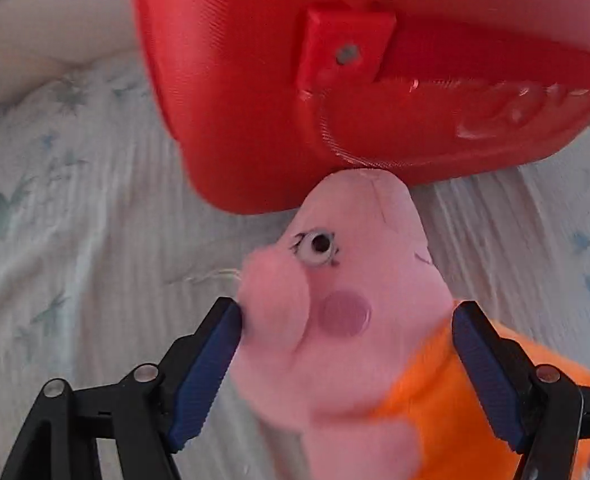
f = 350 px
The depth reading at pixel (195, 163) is 130 millimetres.
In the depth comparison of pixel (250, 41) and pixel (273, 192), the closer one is pixel (250, 41).
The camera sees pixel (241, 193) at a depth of 145 millimetres.
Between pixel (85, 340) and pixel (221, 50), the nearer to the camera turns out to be pixel (221, 50).
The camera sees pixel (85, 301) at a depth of 165 millimetres.
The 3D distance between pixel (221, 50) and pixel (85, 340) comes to 162 millimetres.
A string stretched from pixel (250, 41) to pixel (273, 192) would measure 79 millimetres.
